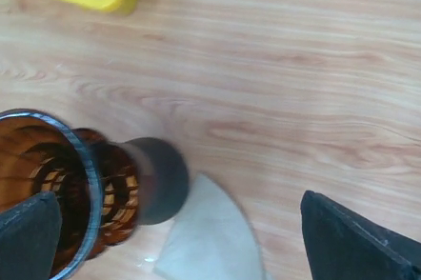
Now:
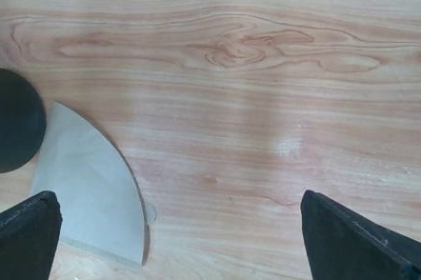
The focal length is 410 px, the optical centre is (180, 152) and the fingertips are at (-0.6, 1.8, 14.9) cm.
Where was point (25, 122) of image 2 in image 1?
[176, 188]
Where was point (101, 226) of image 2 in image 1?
out of view
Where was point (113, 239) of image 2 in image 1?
out of view
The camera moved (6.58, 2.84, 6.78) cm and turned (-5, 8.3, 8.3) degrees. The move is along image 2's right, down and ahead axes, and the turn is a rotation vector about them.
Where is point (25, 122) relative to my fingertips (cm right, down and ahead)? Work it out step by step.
In image 1: (176, 188)
Lens distortion: small
Without the rotation = (176, 188) rotated by (5, -8.3, -8.3) degrees = (119, 157)
Parallax in x = 119 - 25 = 94 px
Pixels from centre = 119 - 180 = -61 px
Depth = (focal length * move right - pixels from centre * move ahead) / parallax = (410 * 6.58 - (-61) * 6.78) / 94 = (2697.8 - (-413.58)) / 94 = 3111.38 / 94 = 33.1 cm
Right of the camera = (x - centre x) * depth / focal length = (25 - 180) * 33.1 / 410 = -12.5 cm
Down from the camera = (y - centre y) * depth / focal length = (122 - 152) * 33.1 / 410 = -2.4 cm
From the fingertips = (right, down, depth) - fingertips = (-12.5, -2.4, 33.1) - (-0.6, 1.8, 14.9) = (-11.9, -4.2, 18.2) cm
Between the fingers? no
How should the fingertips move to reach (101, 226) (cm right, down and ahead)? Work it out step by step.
In image 1: out of view, so can't triangulate
Estimated depth ~ 34.3 cm
Right of the camera = (x - centre x) * depth / focal length = (101 - 180) * 34.3 / 410 = -6.6 cm
Down from the camera = (y - centre y) * depth / focal length = (226 - 152) * 34.3 / 410 = 6.2 cm
From the fingertips = (right, down, depth) - fingertips = (-6.6, 6.2, 34.3) - (-0.6, 1.8, 14.9) = (-6.0, 4.4, 19.4) cm
Between the fingers? no
